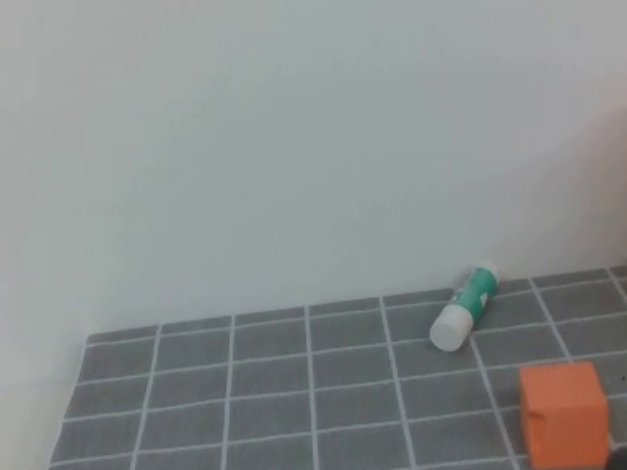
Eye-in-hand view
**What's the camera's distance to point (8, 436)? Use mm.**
Around 614mm.

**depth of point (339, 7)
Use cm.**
It's about 58.2cm away.

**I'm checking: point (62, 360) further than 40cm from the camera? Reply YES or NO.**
YES

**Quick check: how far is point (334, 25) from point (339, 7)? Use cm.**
The distance is about 1.1cm.

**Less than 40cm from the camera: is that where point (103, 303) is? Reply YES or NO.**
NO

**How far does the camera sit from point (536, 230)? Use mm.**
645mm from the camera.

